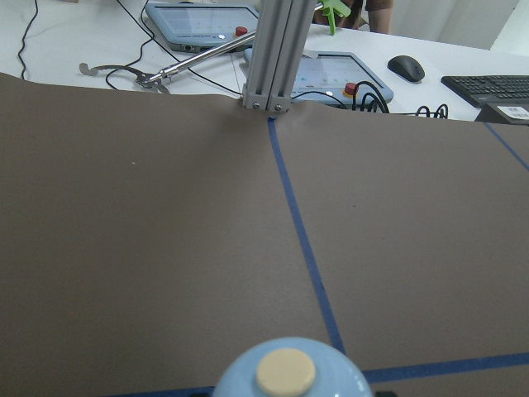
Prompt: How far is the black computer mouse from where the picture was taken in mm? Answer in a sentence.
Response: The range from the camera to the black computer mouse is 985 millimetres.

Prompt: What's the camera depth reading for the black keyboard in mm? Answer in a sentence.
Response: The distance from the camera to the black keyboard is 977 millimetres.

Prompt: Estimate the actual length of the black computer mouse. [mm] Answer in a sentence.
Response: The true length of the black computer mouse, not its pixel size, is 92 millimetres.

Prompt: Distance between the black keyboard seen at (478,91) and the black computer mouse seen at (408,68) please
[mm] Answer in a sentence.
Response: Measured point to point, the black keyboard seen at (478,91) and the black computer mouse seen at (408,68) are 187 millimetres apart.

